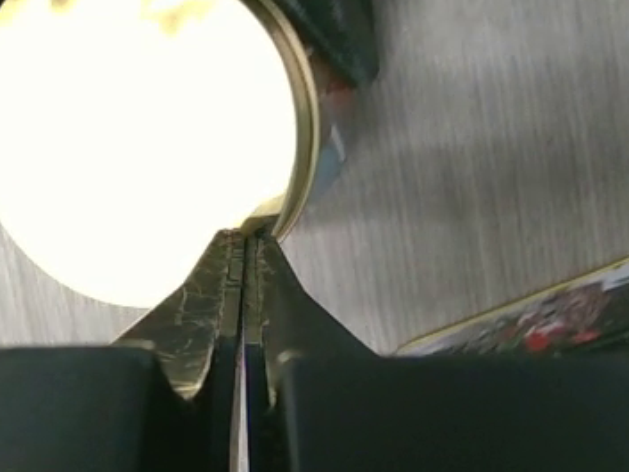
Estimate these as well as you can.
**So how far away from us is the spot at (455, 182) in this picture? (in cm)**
20.1cm.

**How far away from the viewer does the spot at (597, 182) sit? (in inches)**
7.5in.

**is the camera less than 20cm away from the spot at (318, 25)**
Yes.

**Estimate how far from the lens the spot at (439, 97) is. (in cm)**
19.4cm.

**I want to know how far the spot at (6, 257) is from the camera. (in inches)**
10.1in.

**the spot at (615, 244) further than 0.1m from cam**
Yes.

